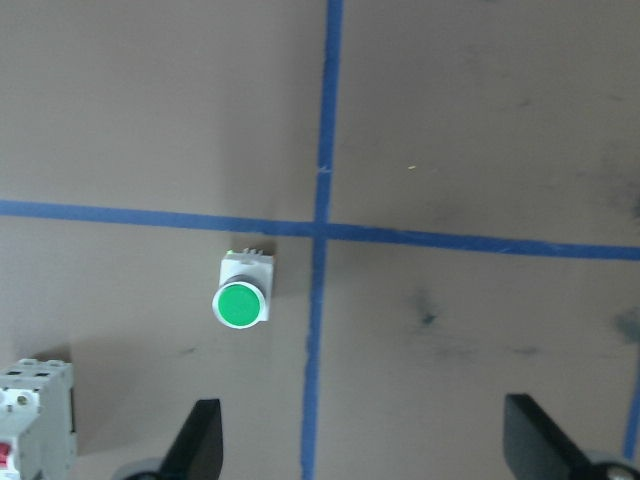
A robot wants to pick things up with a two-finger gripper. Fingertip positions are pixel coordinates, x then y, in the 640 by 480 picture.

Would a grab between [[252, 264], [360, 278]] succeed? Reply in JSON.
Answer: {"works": false, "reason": "finger_hits_object"}

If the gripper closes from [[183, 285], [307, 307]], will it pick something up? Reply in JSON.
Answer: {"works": true}

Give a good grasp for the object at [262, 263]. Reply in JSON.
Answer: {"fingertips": [[203, 281], [289, 288]]}

